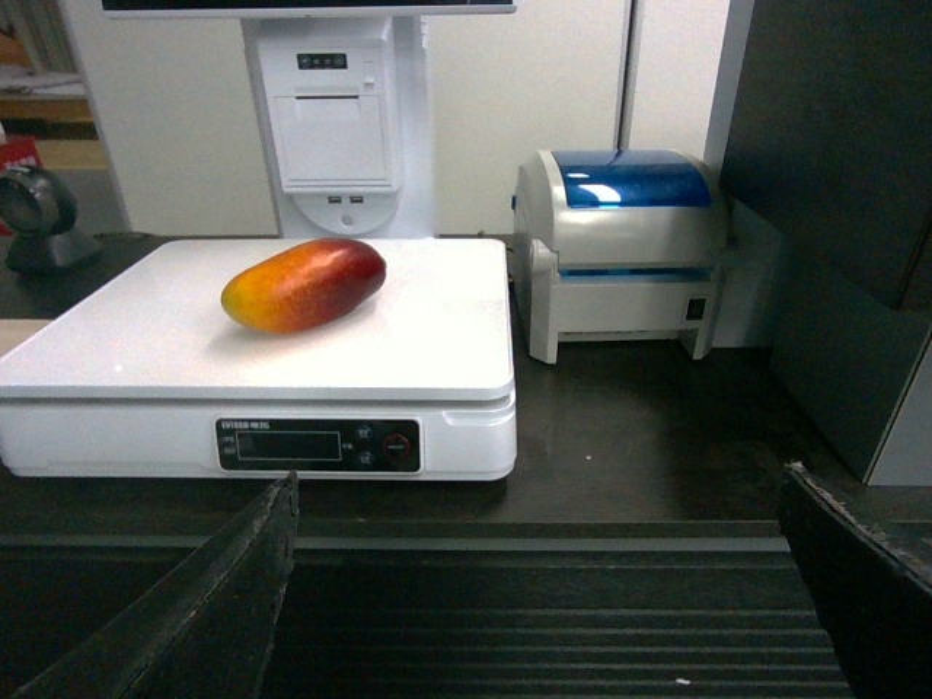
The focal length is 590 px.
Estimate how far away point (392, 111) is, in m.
0.587
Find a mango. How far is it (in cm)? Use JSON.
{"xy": [303, 283], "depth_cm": 40.2}
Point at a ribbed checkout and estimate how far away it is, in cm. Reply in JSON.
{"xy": [539, 612], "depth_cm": 41.9}
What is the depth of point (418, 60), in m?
0.597
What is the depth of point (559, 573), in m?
0.404
